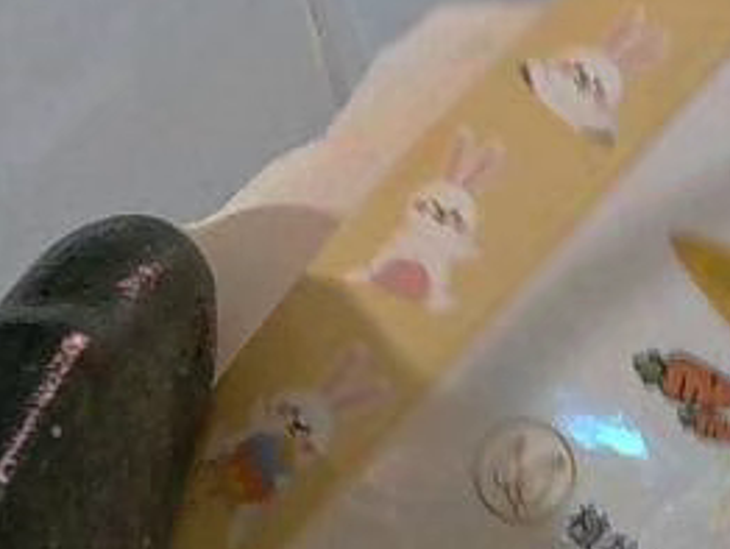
| the spot at x=126, y=73 camera depth | 140 mm. |
| the spot at x=480, y=232 ↔ the spot at x=126, y=73 distance | 57 mm. |
| depth order the spot at x=480, y=232 vs the spot at x=274, y=137 - farther | The spot at x=274, y=137. |
| the spot at x=578, y=547 depth from viewpoint | 91 mm. |
| depth of the spot at x=530, y=338 | 98 mm. |
| the spot at x=567, y=477 observed depth | 94 mm. |
